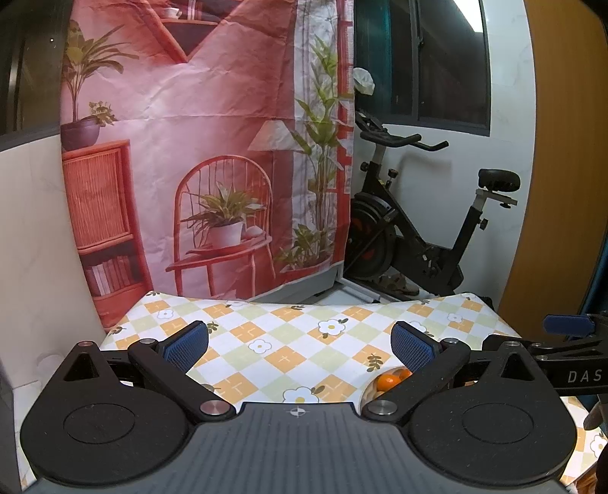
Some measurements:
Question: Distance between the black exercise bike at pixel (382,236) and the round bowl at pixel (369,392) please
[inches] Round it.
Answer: approx. 46 inches

